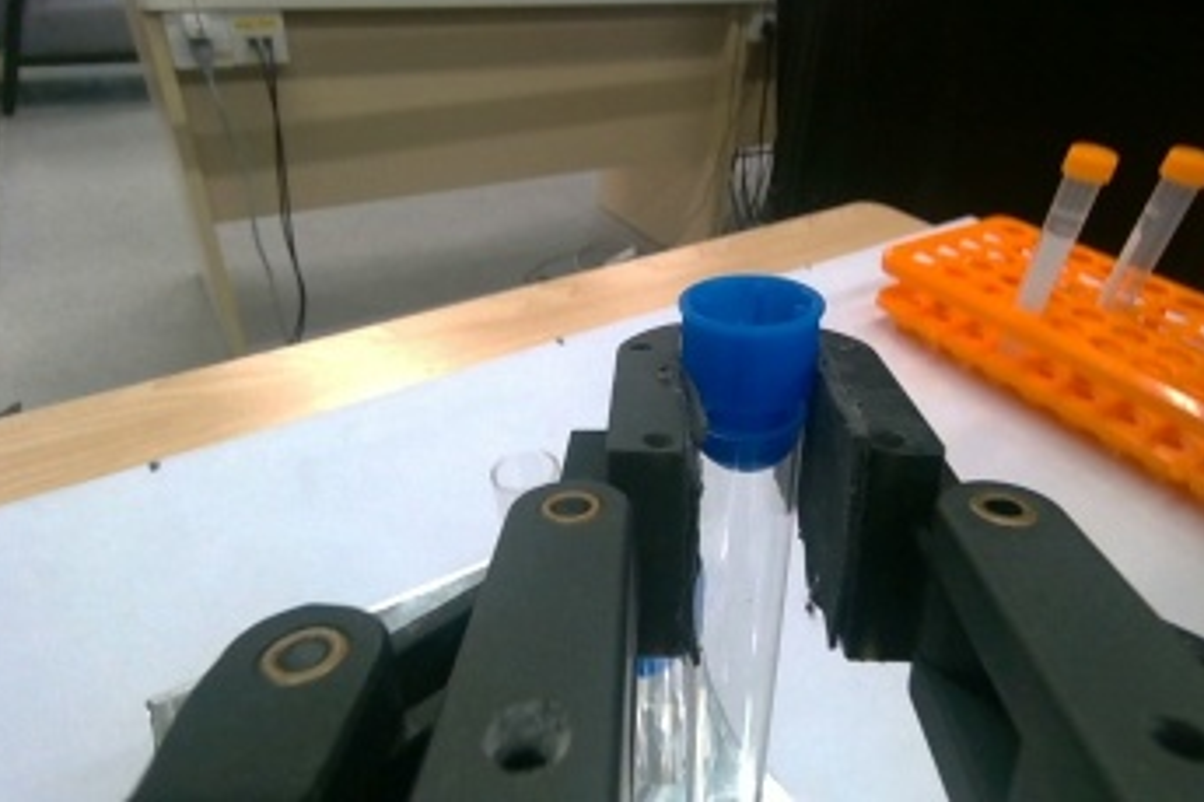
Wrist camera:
(1) To reach the orange cap at pixel (1188,166) from the image centre, should the gripper move towards or away from the image's right edge? Format: JSON
Solution: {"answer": "towards"}
(2) Suppose the image is cut in two down the middle and only the right piece is saved. Is the orange cap at pixel (1188,166) in the saved piece? Format: JSON
Solution: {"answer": "yes"}
(3) If a depth image from this camera shows near things brighter, would the blue cap at pixel (726,330) appear darker than the orange cap at pixel (1188,166)? Format: JSON
Solution: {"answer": "no"}
(4) Suppose the blue cap at pixel (726,330) and the orange cap at pixel (1188,166) were aligned directly in front of the lens, one behind the other. Which would be hidden, the orange cap at pixel (1188,166) or the blue cap at pixel (726,330)? Format: JSON
Solution: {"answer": "the orange cap"}
